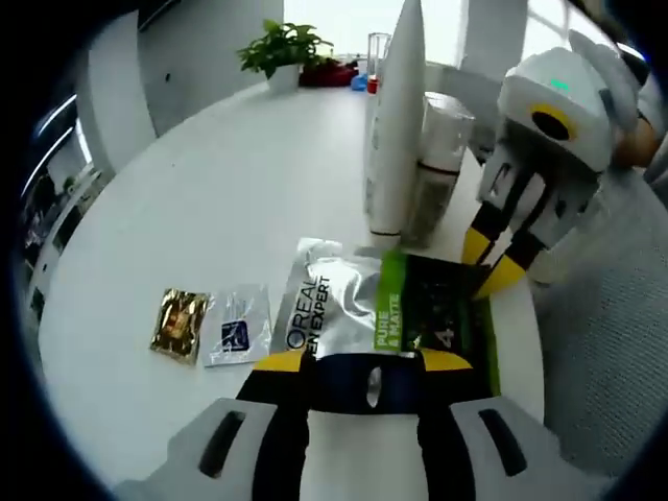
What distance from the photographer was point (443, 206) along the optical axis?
145 mm

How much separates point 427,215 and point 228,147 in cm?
40.8

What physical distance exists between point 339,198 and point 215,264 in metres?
0.144

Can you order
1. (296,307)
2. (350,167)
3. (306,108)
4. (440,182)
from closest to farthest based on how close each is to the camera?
(440,182) → (296,307) → (350,167) → (306,108)

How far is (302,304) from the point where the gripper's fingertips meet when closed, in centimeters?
5.0

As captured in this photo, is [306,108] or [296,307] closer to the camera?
[296,307]

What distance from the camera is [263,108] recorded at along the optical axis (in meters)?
0.541

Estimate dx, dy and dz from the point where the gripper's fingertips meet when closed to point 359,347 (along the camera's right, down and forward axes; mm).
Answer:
(5, 7, 10)

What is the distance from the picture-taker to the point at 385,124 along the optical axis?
0.093 metres

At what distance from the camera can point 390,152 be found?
0.105 metres

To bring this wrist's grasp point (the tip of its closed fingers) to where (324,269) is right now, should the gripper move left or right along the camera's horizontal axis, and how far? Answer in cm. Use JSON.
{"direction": "left", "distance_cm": 2.1}

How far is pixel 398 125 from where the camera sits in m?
0.091

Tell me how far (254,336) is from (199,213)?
0.187 meters

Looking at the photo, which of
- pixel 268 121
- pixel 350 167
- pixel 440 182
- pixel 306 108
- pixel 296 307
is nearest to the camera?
pixel 440 182

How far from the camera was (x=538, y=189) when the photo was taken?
10.3 centimetres

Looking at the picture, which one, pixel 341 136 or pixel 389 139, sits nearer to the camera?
pixel 389 139

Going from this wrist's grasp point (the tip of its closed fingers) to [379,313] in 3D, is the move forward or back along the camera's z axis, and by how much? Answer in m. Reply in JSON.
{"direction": "forward", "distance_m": 0.021}

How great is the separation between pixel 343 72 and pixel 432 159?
0.883 metres

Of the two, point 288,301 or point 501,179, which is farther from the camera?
point 288,301

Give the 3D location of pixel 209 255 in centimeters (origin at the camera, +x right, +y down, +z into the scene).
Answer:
(-14.5, -0.3, 18.5)

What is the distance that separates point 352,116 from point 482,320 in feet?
1.546

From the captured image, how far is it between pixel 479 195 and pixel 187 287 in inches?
10.12

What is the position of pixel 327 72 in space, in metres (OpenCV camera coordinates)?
(-0.117, -0.776, 0.679)

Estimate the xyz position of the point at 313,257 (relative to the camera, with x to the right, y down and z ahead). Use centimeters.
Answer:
(-3.4, -0.1, 17.9)

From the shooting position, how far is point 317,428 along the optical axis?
105mm

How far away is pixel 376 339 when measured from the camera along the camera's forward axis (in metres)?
0.136

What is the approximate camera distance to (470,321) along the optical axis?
0.458 feet
